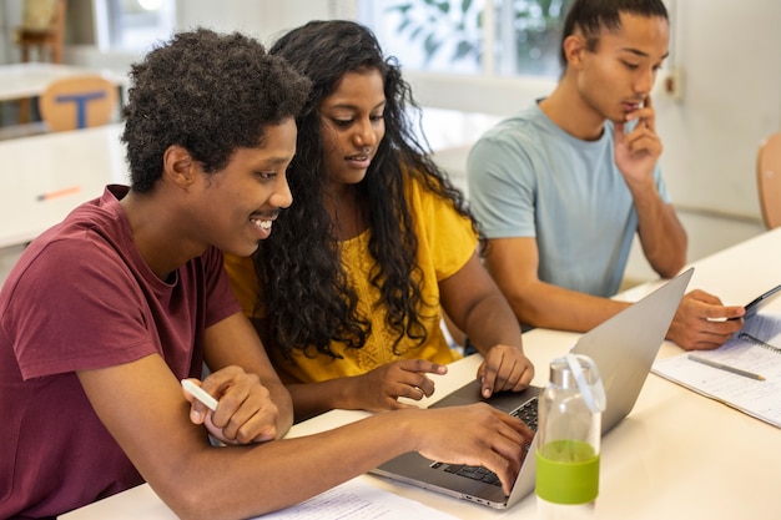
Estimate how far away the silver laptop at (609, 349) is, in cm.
119.8
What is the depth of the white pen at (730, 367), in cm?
154.8
